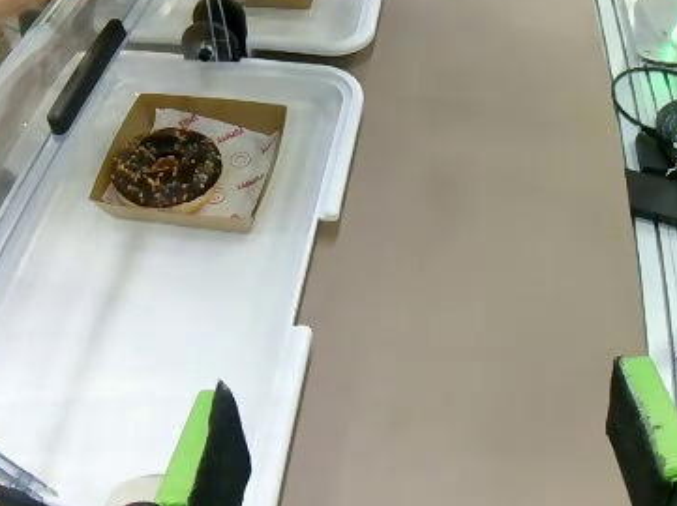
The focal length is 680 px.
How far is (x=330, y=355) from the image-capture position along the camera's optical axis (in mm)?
488

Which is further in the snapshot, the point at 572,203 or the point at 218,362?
the point at 572,203

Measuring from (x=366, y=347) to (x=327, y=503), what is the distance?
0.389 ft

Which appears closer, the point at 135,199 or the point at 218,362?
the point at 218,362

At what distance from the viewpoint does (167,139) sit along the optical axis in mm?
570

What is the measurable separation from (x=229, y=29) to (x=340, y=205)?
0.705ft

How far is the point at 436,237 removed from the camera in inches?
21.50

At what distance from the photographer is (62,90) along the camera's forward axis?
0.36m

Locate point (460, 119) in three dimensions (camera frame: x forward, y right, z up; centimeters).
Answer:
(62.7, 11.5, 12.6)

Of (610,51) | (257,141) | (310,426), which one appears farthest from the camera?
(610,51)

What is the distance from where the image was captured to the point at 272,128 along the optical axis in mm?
599

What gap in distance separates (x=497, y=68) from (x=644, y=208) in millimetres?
246

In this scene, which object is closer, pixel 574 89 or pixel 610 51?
pixel 574 89

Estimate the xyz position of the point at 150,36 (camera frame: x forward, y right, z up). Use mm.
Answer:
(676, -201, 226)

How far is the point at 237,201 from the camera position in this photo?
55.9 centimetres

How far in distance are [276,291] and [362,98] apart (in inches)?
8.13

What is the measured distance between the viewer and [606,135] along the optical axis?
2.010 ft

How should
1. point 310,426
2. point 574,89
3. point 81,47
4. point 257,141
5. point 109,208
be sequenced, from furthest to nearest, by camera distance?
point 574,89, point 257,141, point 109,208, point 310,426, point 81,47

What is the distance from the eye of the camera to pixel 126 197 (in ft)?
1.75

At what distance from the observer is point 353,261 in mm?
534

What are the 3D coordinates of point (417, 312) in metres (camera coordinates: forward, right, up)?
(0.507, 0.059, -0.045)

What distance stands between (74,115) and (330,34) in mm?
389

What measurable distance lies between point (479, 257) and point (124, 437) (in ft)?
0.99
